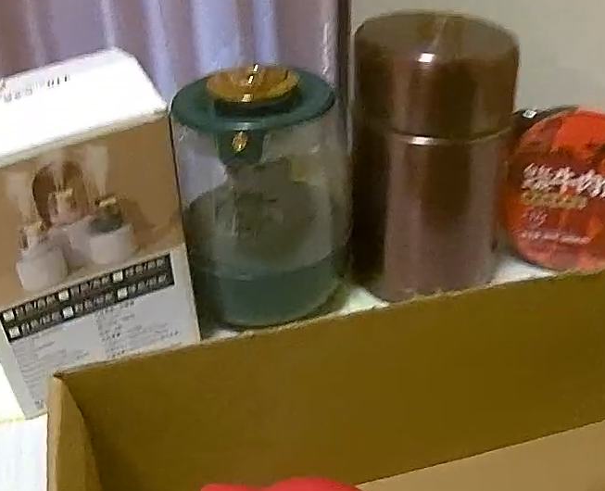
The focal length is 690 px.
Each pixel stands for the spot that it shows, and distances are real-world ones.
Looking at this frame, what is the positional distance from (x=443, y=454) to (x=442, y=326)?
0.101 meters

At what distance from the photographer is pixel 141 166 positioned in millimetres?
370

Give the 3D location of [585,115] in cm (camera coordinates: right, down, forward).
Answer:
(20.5, -10.3, 47.9)

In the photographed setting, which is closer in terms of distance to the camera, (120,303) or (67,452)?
(67,452)

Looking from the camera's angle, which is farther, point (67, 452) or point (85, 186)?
point (85, 186)

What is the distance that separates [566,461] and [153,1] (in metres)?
1.088

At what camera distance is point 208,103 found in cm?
42.0

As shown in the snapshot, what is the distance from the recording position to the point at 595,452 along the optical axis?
37.7cm

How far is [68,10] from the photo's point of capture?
1166 millimetres

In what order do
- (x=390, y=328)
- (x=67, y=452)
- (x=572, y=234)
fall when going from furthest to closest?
(x=572, y=234), (x=390, y=328), (x=67, y=452)

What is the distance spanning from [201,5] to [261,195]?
2.983 feet

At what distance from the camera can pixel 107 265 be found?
0.390 m

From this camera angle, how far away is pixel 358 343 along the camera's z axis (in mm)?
306

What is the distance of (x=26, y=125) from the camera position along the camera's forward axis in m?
0.353

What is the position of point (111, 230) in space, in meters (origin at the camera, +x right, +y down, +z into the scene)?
(-0.107, -0.011, 0.380)

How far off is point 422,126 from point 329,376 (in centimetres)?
18.6

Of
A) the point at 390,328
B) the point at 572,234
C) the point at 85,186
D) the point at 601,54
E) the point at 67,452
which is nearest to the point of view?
the point at 67,452

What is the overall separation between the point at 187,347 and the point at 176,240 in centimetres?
13.2

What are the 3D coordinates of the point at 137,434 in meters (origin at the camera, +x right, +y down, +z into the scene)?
(-0.077, 0.084, 0.302)

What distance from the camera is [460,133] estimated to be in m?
0.428

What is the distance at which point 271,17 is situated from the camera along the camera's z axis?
4.353ft

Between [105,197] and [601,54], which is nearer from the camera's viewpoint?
[105,197]

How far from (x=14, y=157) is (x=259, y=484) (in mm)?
213
